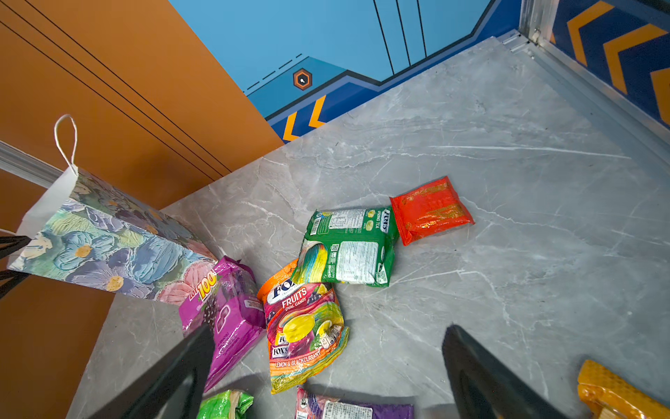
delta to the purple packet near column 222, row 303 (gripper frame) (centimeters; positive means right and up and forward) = [-18.0, -22.6, 22.0]
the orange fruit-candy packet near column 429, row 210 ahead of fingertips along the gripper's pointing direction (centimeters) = 24.3
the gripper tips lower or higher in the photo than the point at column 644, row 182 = lower
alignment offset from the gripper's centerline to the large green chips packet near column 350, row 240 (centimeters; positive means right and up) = [3.2, -12.2]
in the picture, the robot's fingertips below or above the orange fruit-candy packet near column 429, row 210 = below
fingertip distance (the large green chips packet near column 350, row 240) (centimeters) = 27.4
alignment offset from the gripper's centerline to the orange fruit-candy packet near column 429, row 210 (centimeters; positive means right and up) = [14.6, -7.2]
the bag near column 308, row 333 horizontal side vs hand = left
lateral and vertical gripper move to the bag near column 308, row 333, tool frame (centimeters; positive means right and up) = [-2.9, -20.3]
